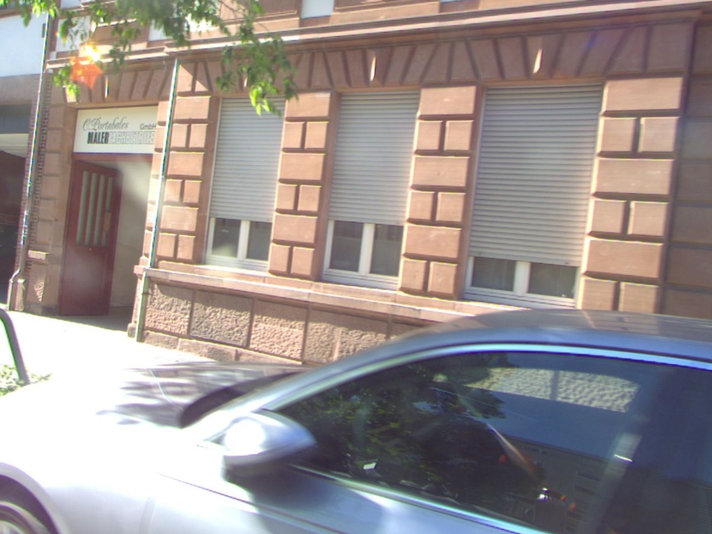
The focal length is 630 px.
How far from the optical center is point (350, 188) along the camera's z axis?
7748 mm

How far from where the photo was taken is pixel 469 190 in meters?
6.94

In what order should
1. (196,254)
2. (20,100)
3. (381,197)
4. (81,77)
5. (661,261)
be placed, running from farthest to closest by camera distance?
(20,100) → (196,254) → (381,197) → (661,261) → (81,77)

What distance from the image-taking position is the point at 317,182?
7720 millimetres

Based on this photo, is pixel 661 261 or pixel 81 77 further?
pixel 661 261

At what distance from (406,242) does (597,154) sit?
2122 mm

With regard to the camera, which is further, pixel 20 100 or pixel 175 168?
pixel 20 100

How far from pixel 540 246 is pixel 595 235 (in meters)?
0.57

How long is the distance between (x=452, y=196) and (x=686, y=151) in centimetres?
219

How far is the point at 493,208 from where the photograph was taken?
22.9ft

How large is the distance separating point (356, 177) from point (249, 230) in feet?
5.64

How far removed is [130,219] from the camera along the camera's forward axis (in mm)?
11699

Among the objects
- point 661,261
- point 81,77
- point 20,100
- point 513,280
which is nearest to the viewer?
point 81,77

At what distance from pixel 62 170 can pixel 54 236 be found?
1.08 meters

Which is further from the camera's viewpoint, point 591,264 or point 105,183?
point 105,183

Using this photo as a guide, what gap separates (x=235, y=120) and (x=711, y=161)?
5592 mm

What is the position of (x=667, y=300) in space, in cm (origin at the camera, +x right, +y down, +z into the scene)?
(290, 31, 619)

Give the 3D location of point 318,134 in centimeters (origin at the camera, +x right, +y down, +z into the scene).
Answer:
(-47, -158, 773)

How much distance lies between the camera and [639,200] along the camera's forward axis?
6.22 m

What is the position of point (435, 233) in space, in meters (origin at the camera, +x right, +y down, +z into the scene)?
(0.86, -0.36, 7.04)

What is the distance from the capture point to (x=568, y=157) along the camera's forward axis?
22.0 feet

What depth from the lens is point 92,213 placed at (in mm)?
10865

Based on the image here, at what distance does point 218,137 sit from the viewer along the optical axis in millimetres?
8675
